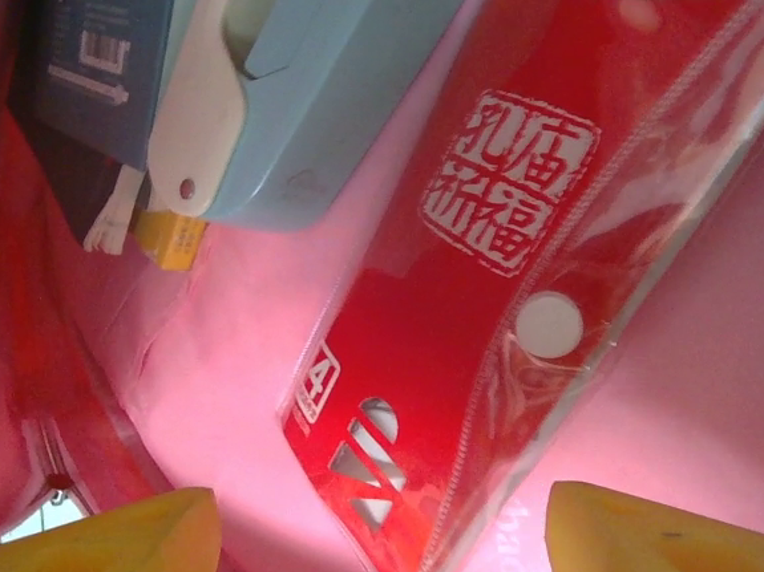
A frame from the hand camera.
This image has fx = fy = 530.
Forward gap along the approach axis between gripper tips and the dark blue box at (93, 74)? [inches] 5.2 in
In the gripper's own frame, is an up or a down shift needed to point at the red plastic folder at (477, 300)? up
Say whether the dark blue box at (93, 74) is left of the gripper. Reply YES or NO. YES
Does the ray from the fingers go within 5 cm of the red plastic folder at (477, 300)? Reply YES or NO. YES
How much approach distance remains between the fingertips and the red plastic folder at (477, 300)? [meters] 0.045 m
